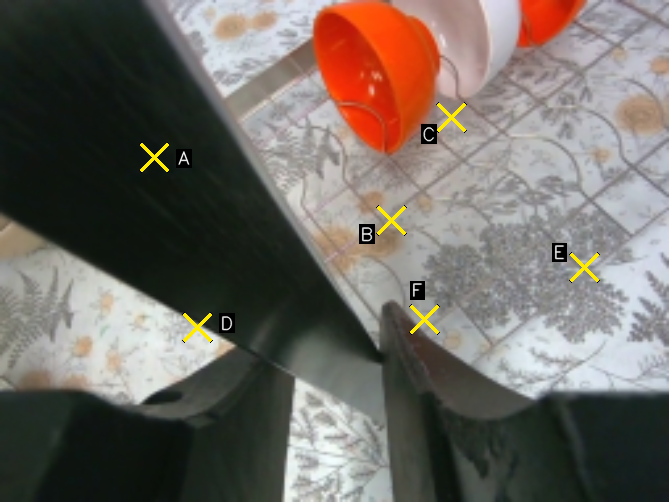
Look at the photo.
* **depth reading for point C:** 16.0 inches
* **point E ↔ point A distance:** 13.7 inches
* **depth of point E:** 13.1 inches
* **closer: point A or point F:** Point A
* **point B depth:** 15.0 inches
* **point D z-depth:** 15.1 inches
